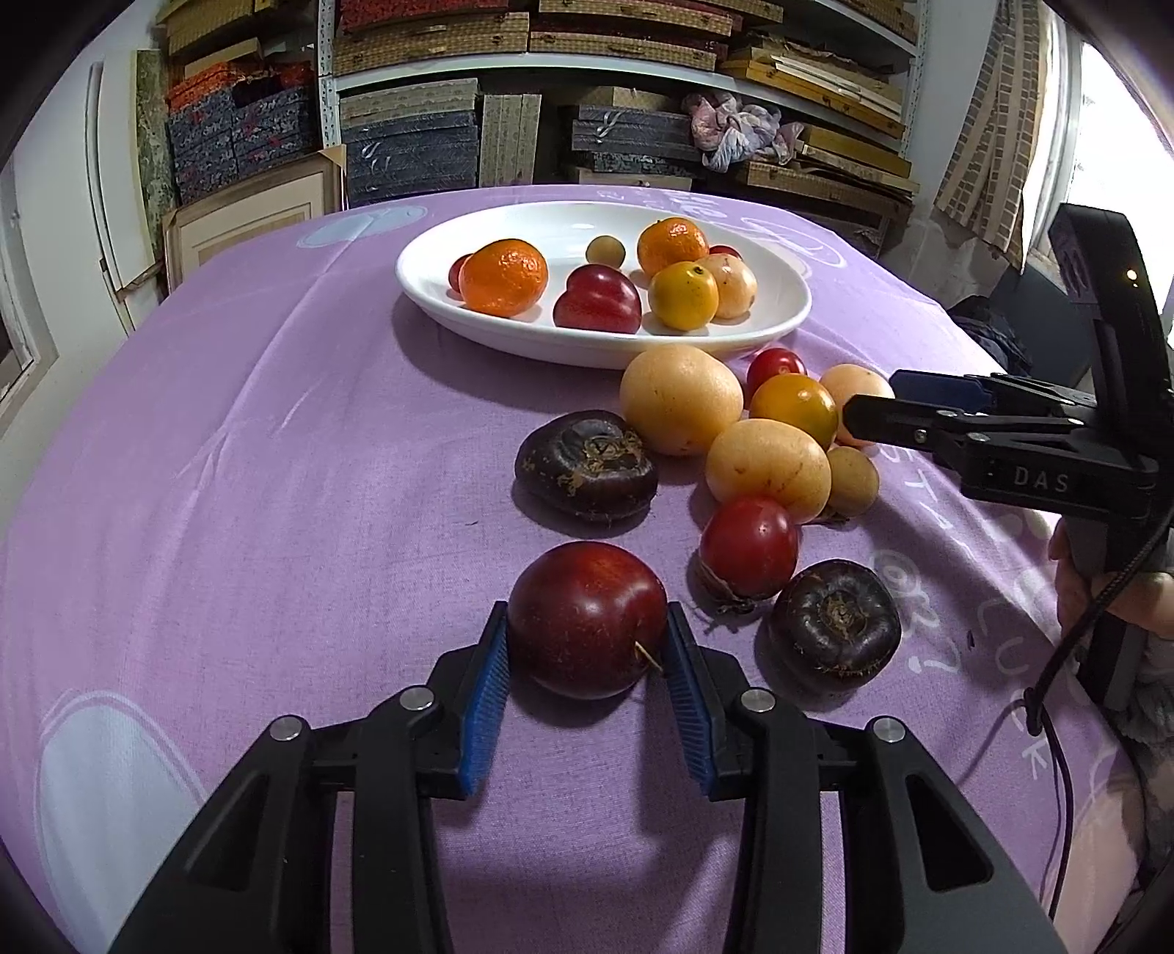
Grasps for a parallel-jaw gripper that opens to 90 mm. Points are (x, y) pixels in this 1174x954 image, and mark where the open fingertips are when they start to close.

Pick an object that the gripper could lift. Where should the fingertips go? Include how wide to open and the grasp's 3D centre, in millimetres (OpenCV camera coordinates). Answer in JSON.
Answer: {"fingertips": [[647, 607], [853, 533]], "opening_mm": 88, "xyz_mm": [59, 22, 139]}

